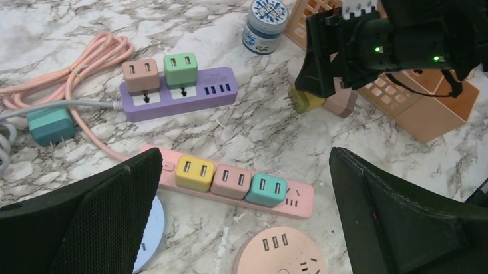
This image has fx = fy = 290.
If the arm was aimed at the yellow plug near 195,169 but stopped at the pink power strip near 295,207, on which side of its target did it miss, right or left?
Answer: right
If someone named the wrong side of the yellow plug for the pink power strip near 295,207 from the camera's view, which side would the error say: left or right?
Answer: left
If this photo were rotated 90 degrees counterclockwise, would the round blue socket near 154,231 end up nearer the top or bottom?
Answer: bottom
Would swinging the camera left bring the round blue socket closer to the middle of the image?
Answer: yes
